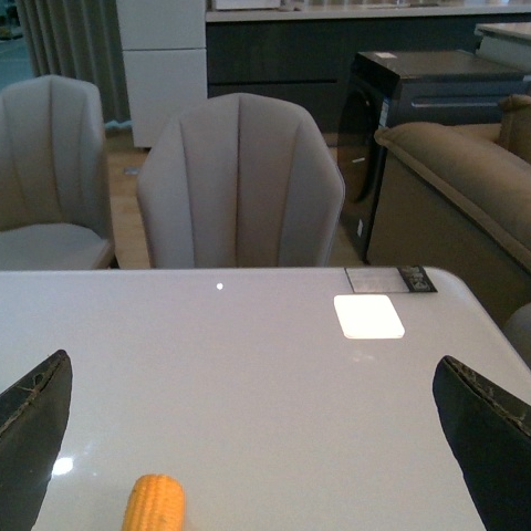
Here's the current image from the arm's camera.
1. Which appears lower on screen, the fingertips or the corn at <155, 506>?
the corn at <155, 506>
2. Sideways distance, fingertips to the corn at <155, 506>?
left 5.9 centimetres
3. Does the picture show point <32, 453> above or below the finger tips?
below
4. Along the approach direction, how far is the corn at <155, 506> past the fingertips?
approx. 14.3 centimetres
